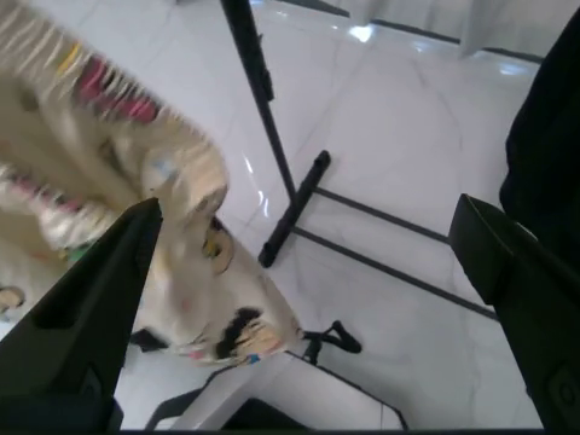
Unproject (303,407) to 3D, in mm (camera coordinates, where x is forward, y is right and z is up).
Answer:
(726, 25, -355)

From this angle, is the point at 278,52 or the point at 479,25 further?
the point at 278,52

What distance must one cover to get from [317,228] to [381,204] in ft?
0.661

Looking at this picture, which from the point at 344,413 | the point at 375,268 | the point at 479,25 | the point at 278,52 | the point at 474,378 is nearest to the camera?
the point at 344,413

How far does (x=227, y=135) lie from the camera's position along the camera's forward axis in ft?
4.504

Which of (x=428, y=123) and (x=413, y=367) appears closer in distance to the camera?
(x=413, y=367)

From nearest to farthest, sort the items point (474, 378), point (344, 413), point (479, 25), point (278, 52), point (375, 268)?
point (344, 413) → point (474, 378) → point (375, 268) → point (479, 25) → point (278, 52)

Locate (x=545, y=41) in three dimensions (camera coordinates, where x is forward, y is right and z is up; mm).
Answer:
(1233, 795, 548)

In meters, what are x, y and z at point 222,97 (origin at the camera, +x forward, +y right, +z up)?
(1.454, -0.252, 0.448)

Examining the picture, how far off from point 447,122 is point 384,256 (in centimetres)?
49.5

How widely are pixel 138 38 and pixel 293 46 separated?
705 millimetres

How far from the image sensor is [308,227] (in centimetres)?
116.5

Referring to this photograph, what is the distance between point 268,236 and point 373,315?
0.378 m

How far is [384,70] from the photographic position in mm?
1379

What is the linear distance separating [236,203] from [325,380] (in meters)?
0.660

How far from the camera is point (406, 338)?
986 mm

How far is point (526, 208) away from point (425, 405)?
517 mm

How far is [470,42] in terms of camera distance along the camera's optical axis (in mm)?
1299

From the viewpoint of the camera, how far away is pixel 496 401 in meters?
0.895

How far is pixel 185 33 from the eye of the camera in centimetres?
164.2

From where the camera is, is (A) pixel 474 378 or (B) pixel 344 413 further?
(A) pixel 474 378

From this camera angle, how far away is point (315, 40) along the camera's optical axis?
4.927ft

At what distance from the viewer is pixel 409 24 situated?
1414 mm
